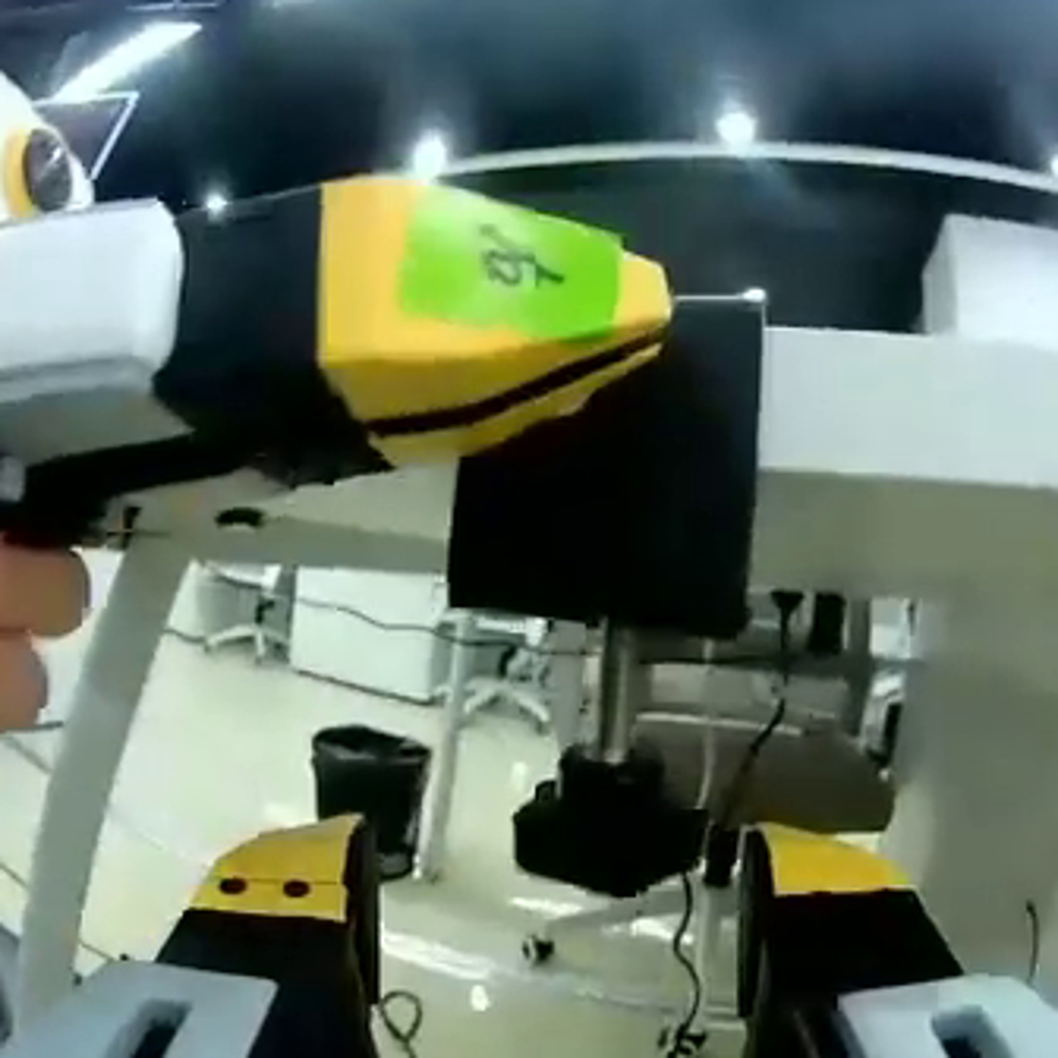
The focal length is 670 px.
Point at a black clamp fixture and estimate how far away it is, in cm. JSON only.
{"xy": [606, 508], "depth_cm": 10.0}
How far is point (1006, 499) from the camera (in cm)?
9.2
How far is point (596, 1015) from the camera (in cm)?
80.8
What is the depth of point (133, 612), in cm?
45.1
